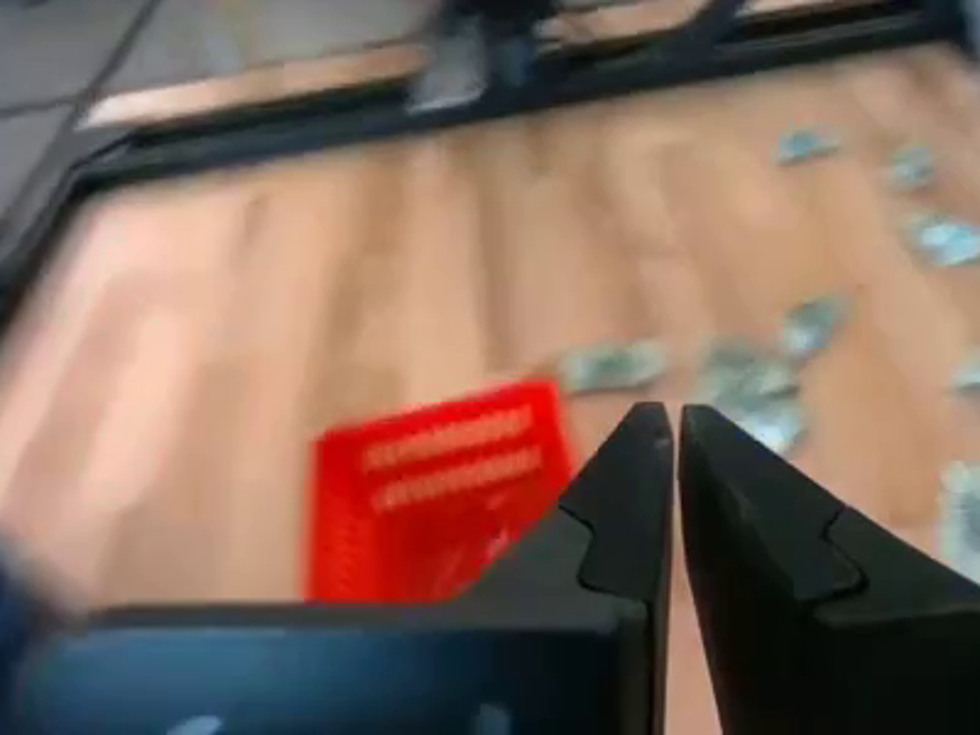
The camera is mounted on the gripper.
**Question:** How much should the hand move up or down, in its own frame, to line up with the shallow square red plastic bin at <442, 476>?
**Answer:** 13.7 cm down in the tool frame.

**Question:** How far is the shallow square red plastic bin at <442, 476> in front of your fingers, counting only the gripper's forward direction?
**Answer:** 20.6 cm or so.

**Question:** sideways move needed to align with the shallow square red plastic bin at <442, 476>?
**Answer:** From here, 8.3 cm to the left.

